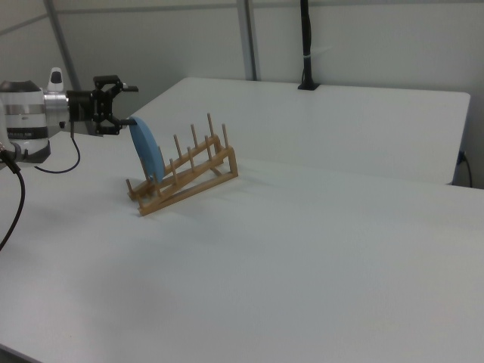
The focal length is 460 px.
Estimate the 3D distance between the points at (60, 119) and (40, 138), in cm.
11.3
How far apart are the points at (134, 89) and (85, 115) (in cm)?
13.6
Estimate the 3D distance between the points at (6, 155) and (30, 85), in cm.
20.2
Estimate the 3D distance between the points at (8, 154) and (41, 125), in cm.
14.7
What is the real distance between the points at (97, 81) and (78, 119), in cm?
10.4
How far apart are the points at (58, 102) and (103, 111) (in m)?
0.113
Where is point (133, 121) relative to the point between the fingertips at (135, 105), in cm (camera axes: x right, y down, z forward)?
-0.9, 3.9, 1.3
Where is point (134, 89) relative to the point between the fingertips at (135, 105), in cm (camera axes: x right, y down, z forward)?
0.6, -3.4, -3.5
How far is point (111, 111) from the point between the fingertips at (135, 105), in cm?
6.5
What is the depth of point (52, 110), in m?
1.050
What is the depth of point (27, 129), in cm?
94.8
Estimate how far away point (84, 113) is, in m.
1.093
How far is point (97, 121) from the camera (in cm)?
114.4
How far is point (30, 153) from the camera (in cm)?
94.3
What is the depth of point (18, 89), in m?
0.937
